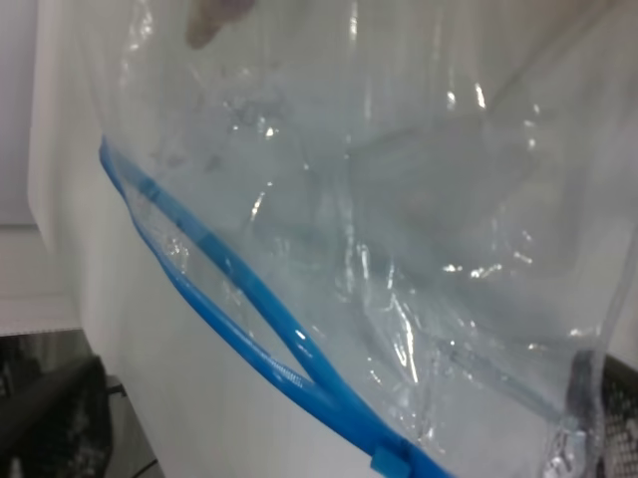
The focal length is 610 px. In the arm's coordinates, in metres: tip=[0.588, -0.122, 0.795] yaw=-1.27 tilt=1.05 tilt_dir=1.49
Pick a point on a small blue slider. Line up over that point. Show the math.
Small blue slider: pixel (389, 463)
Going straight down, the gripper lands at: (544, 348)
Gap right in the picture ~ -0.013 m
Gap up in the picture ~ -0.025 m
Picture right, in the arm's axes = (cos(yaw), sin(yaw)) = (cos(-1.27), sin(-1.27)) = (0.296, -0.955)
Picture up, in the arm's axes = (-sin(yaw), cos(yaw)) = (0.955, 0.296)
Move = gap right * picture right + gap up * picture up = -0.013 * (0.296, -0.955) + (-0.025) * (0.955, 0.296) = (-0.028, 0.005) m
Goal = tip + move = (0.588, -0.122) + (-0.028, 0.005) = (0.560, -0.117) m
Length of the move = sqrt((-0.028)**2 + 0.005**2) = 0.028 m
Lined up already (within 0.02 m)? 0.028 >= 0.02, so no
